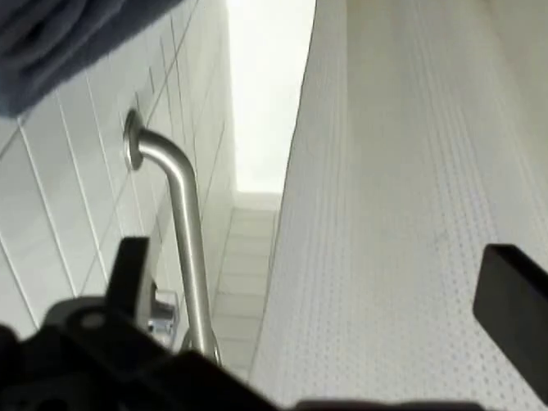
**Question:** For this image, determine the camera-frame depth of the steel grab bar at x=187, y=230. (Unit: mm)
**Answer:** About 860 millimeters.

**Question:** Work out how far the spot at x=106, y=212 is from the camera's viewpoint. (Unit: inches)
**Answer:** About 26.7 inches.

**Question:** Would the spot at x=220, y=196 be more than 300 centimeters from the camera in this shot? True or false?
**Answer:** False.

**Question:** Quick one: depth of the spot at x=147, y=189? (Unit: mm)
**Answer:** About 858 millimeters.

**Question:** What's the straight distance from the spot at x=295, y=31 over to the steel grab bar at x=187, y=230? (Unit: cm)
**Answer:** About 90.5 centimeters.

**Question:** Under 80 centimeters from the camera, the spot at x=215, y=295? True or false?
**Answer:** False.

